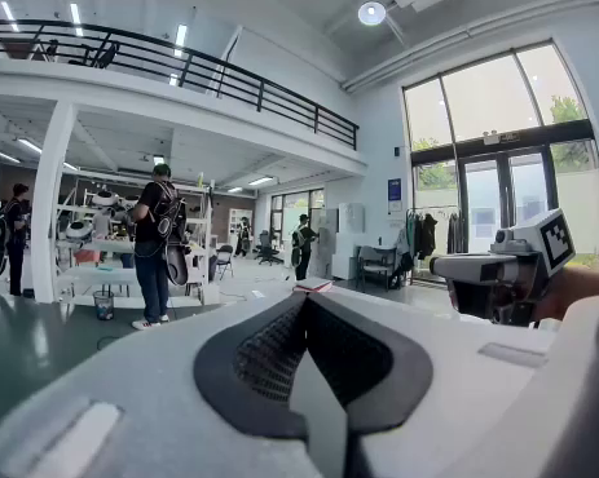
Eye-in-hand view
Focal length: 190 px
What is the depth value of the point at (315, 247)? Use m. 4.827
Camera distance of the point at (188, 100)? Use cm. 183.8
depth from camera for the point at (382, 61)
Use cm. 319.1
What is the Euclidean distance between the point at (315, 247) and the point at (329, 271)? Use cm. 71.1
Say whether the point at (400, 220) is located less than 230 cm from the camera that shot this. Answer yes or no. No
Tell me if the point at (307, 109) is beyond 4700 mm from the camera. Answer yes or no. No
